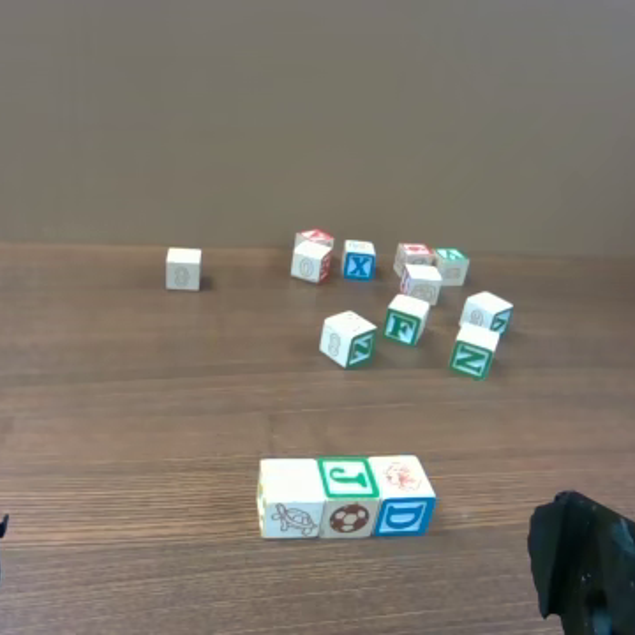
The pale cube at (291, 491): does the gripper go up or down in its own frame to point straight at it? It's down in the gripper's frame.
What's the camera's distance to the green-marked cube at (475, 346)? It's about 44.8 cm away.
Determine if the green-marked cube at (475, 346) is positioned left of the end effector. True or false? false
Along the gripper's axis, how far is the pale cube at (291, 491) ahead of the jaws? It's 15.8 cm.
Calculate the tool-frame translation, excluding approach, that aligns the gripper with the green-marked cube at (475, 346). It's 15.6 cm right and 14.4 cm down.
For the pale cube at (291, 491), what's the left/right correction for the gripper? 0.9 cm right, more or less.
